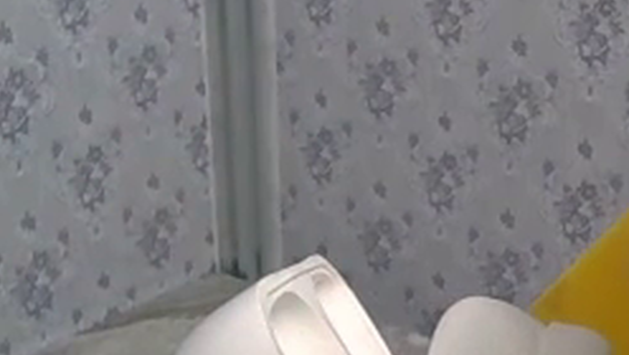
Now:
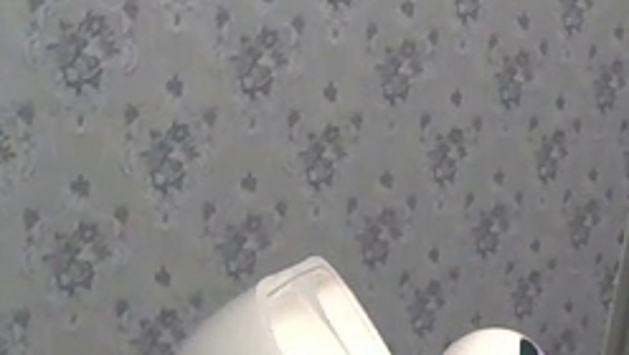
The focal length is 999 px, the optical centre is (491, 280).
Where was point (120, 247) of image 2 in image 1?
out of view
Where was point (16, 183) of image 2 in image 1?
out of view
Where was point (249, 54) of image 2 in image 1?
out of view
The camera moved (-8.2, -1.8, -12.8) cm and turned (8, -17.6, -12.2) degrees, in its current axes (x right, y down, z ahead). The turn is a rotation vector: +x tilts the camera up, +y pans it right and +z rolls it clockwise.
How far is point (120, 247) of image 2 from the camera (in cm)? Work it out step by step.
In image 1: out of view, so can't triangulate
Depth ≈ 65.0 cm
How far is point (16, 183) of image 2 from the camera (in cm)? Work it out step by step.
In image 1: out of view, so can't triangulate
Depth ≈ 59.7 cm
